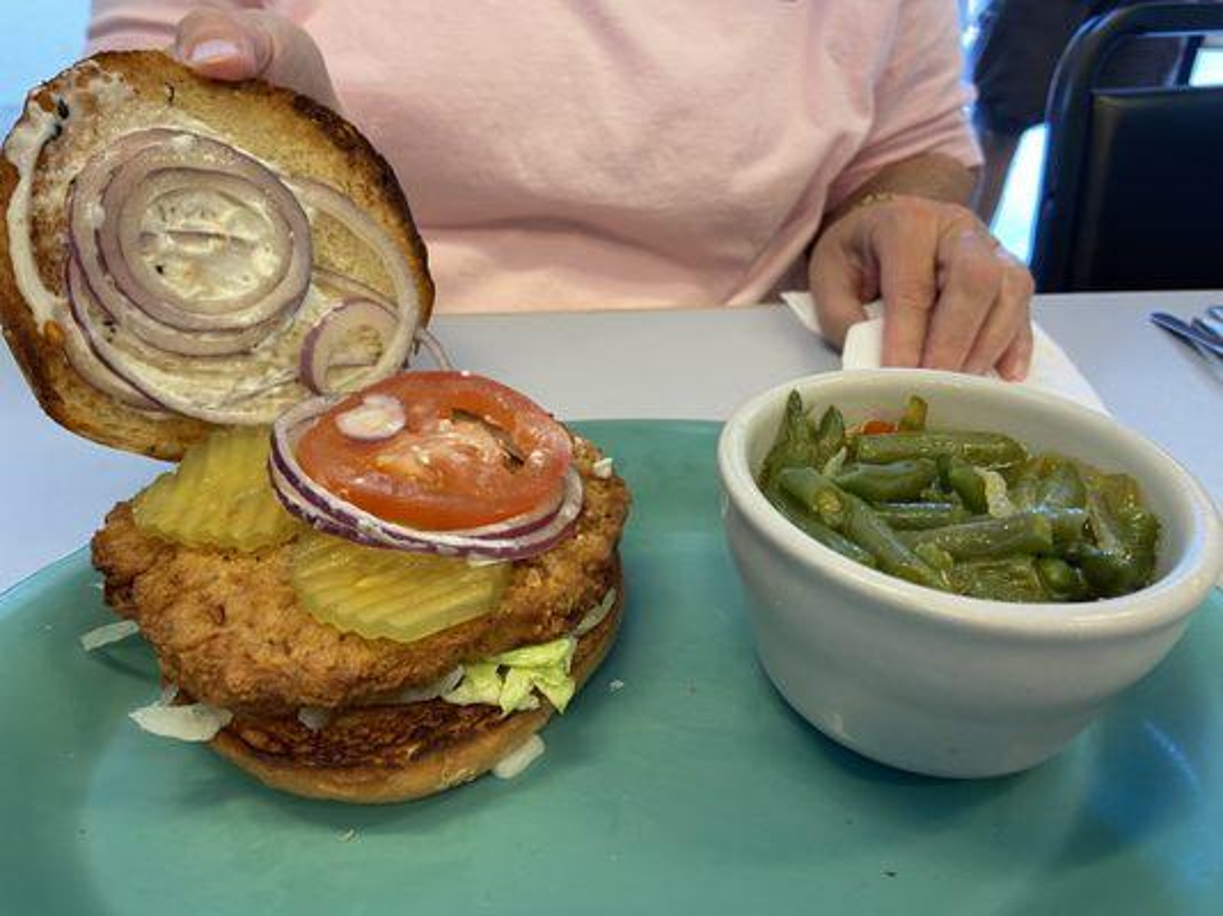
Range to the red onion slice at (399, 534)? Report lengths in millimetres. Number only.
351
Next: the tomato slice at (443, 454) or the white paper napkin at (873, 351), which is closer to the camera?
tomato slice
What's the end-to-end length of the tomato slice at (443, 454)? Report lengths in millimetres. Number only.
62
